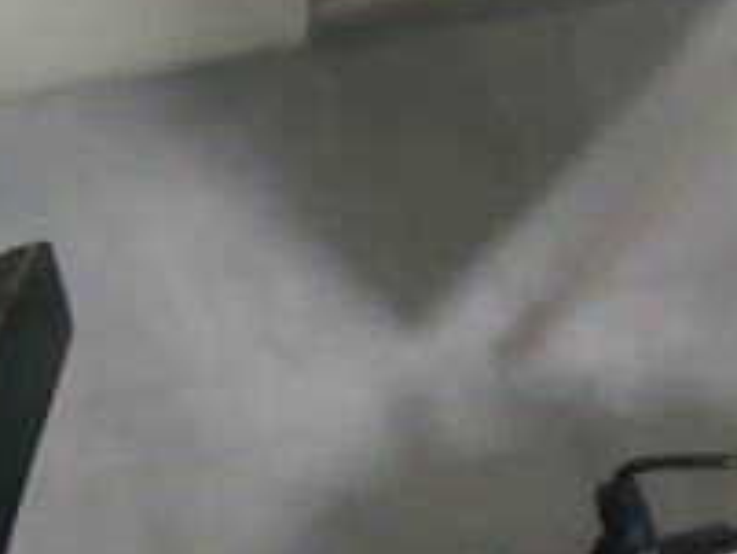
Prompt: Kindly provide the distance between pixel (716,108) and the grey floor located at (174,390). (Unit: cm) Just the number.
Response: 42.1

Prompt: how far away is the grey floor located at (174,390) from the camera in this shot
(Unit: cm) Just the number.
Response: 76.3

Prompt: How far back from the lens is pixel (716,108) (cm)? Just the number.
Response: 83.5

